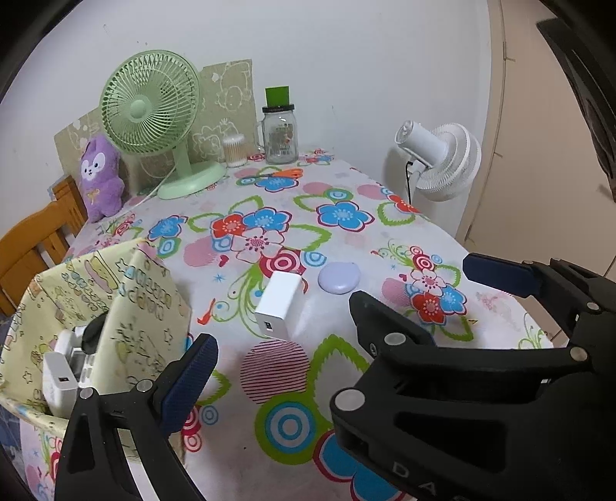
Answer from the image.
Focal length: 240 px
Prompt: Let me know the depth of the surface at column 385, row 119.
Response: 65 centimeters

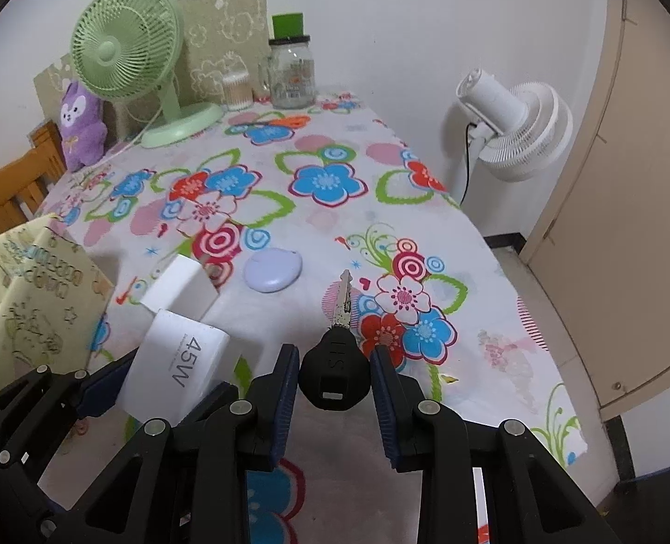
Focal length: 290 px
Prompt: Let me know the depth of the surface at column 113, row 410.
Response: 14 centimeters

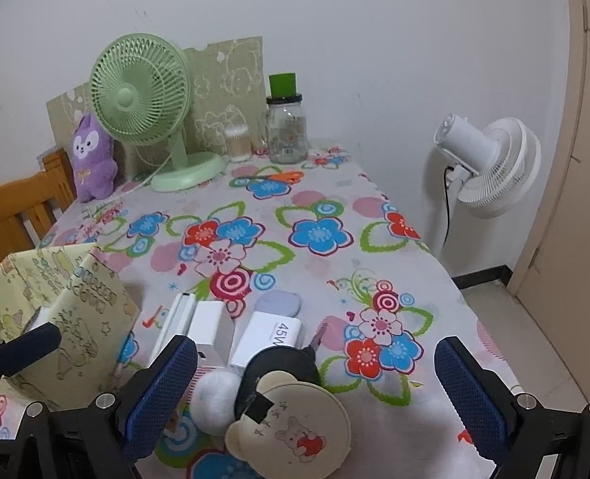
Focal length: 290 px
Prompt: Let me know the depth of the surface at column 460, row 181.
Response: 64 centimeters

